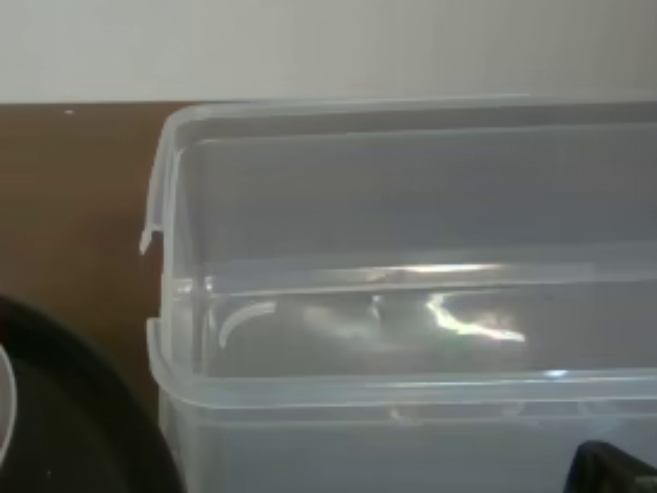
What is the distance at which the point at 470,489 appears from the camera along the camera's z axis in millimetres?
239

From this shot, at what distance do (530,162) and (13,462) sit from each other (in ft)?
0.872

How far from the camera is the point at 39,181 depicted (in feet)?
1.632

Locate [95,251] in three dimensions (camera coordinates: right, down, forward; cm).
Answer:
(-13.3, 0.3, 43.2)

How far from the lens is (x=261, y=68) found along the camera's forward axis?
0.613 metres

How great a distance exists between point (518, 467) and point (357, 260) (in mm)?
183

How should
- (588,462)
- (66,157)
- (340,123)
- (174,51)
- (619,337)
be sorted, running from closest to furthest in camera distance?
(588,462) < (340,123) < (619,337) < (66,157) < (174,51)

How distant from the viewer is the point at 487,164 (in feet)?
1.258

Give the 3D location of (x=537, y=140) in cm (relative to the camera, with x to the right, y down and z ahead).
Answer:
(9.4, -5.0, 38.0)

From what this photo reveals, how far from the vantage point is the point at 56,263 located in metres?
0.421

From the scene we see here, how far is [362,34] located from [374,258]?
0.860ft

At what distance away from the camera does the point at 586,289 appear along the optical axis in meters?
0.424

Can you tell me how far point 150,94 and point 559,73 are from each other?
32.2 cm

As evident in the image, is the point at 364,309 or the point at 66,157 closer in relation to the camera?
the point at 364,309

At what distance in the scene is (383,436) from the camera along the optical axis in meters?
0.218

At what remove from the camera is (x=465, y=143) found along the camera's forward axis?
0.374m

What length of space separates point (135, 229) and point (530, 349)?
0.223m

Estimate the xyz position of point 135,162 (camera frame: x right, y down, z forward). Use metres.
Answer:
(-0.133, -0.058, 0.526)

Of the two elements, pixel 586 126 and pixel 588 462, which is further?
pixel 586 126

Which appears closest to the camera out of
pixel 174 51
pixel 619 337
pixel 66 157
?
pixel 619 337

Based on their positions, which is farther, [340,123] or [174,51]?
[174,51]

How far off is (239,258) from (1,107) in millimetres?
327

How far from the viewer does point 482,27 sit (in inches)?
24.09
